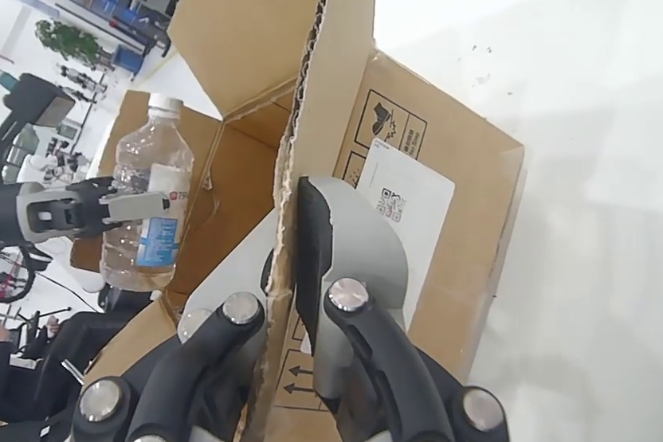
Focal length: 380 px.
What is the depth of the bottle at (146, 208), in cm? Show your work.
Real size ≈ 18.2 cm
Endpoints: (134, 291), (163, 96)
Size in pixels = √((163 - 134)² + (291 - 96)²) = 197 px
Depth = focal length × real size / size in pixels = 380 × 18.2 / 197 = 35.1 cm
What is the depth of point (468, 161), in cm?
23.9
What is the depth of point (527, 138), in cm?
32.6
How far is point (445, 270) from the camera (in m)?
0.244
